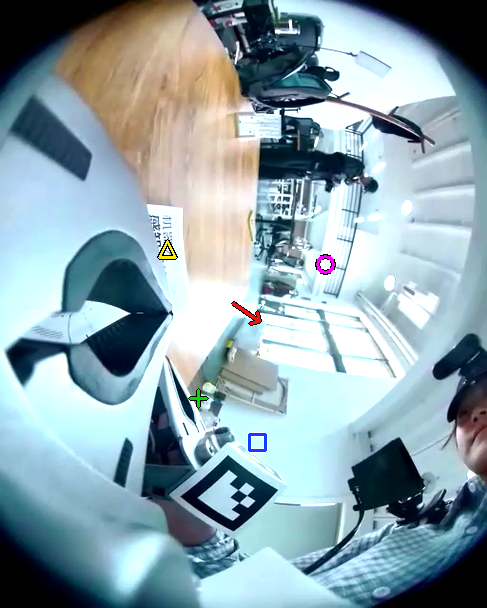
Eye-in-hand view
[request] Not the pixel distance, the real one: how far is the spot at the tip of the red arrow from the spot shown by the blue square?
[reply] 2.4 m
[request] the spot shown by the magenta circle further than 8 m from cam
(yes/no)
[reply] no
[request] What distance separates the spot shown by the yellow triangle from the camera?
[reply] 0.2 m
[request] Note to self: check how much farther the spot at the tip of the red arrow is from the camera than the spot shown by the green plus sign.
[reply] 1.5 m
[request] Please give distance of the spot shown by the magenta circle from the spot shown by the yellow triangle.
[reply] 6.1 m
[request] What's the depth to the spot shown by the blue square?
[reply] 1.6 m
